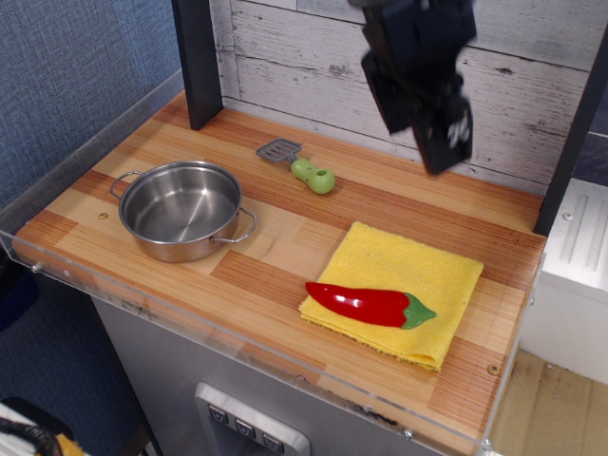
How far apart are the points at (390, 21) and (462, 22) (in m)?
0.040
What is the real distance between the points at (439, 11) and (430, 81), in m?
0.034
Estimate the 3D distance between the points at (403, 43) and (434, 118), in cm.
4.0
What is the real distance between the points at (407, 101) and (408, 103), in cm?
0.2
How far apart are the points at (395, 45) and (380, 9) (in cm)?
2.1
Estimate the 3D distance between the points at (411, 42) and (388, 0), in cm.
3.0
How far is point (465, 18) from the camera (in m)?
0.289
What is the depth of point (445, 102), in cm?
27.1
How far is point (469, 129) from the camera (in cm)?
30.2
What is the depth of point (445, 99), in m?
0.270
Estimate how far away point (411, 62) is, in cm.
29.5
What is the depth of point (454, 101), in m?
0.288
